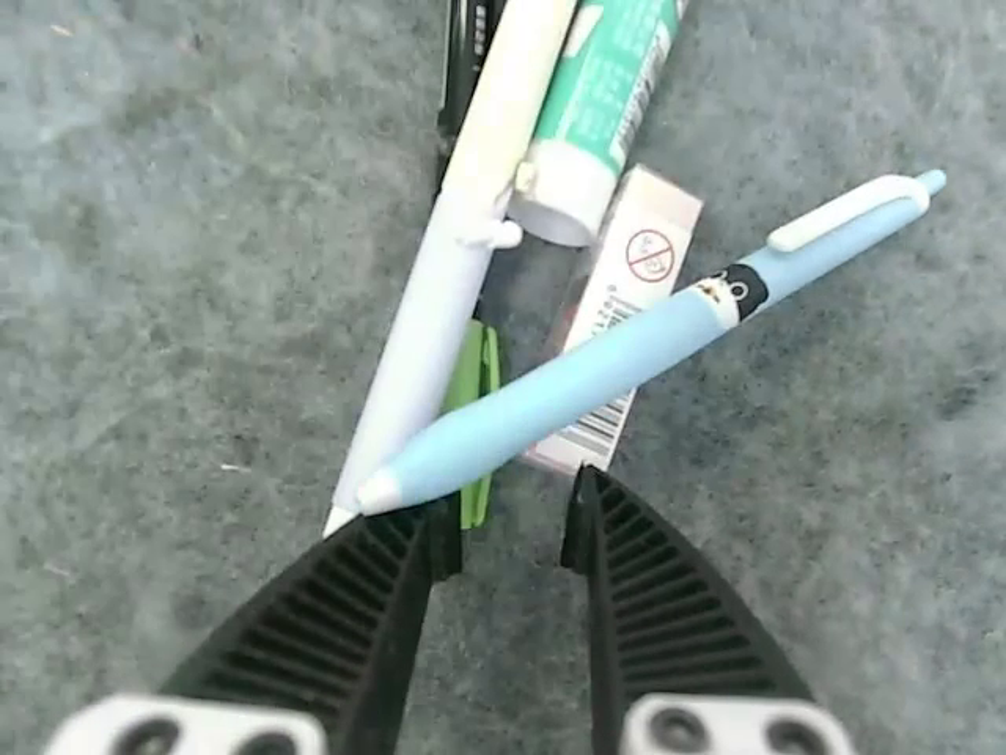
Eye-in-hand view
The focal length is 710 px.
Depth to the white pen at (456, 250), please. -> 5 in
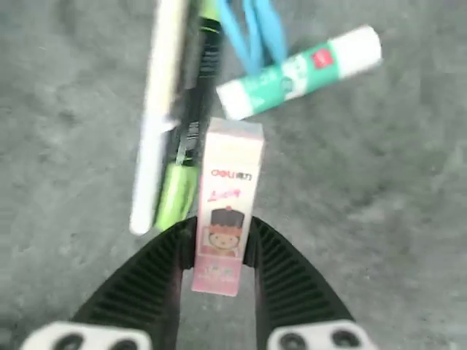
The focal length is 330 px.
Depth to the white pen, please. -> 7 in
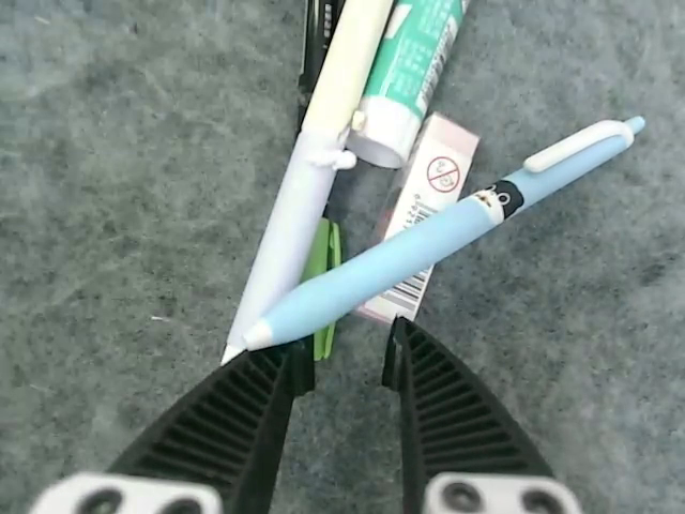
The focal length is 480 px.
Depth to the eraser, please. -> 5 in
